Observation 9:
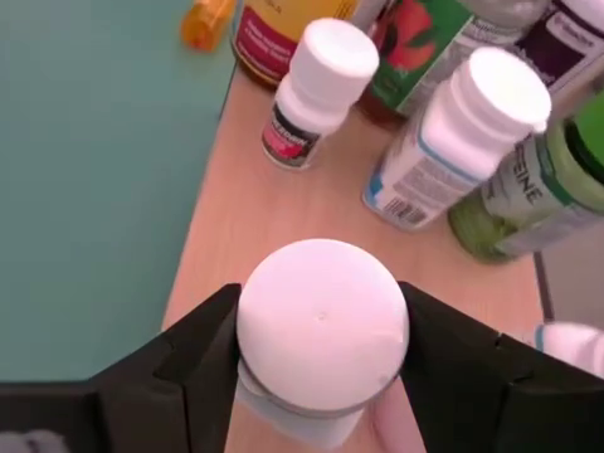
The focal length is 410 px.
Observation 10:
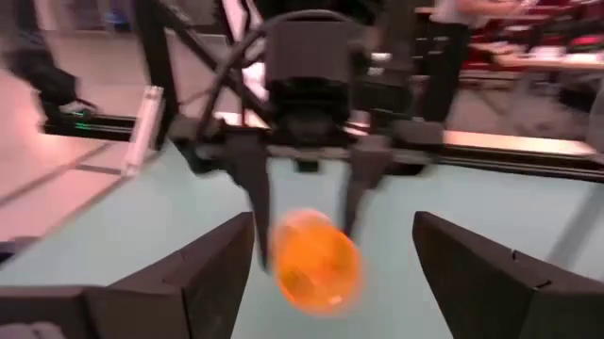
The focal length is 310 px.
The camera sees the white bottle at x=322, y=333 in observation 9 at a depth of 3.3 inches.
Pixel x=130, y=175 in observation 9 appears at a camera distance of 13.6 inches.
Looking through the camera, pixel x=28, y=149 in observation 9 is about 12.7 inches away.
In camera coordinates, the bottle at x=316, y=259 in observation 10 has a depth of 6.3 inches.
